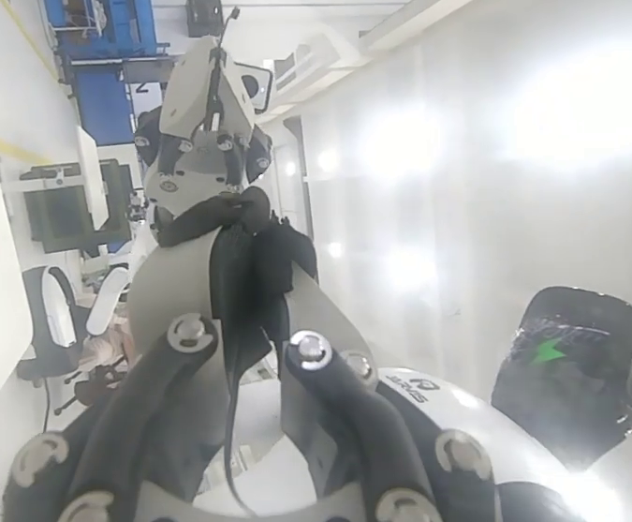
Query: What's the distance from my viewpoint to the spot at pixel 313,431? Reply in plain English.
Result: I'd say 3.5 inches.
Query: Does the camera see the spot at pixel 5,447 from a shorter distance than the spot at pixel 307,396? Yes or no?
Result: No.
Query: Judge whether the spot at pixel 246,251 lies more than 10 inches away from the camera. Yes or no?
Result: No.
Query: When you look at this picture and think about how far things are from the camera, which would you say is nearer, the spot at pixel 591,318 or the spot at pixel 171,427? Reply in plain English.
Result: I'd say the spot at pixel 171,427.
